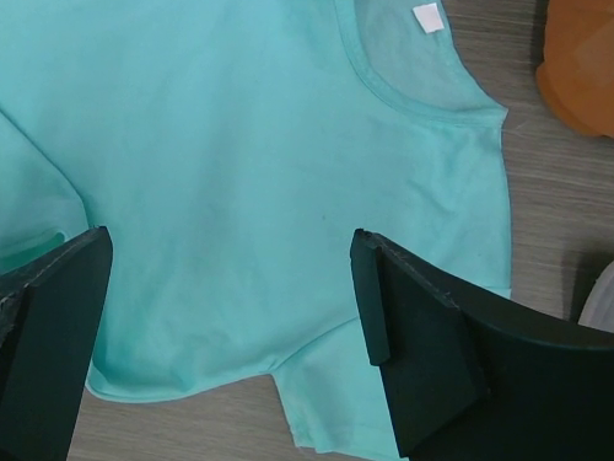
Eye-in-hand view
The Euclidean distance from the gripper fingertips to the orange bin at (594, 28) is 28.7 cm.
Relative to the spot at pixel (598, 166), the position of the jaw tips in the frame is lower.
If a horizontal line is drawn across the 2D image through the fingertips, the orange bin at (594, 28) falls above it.
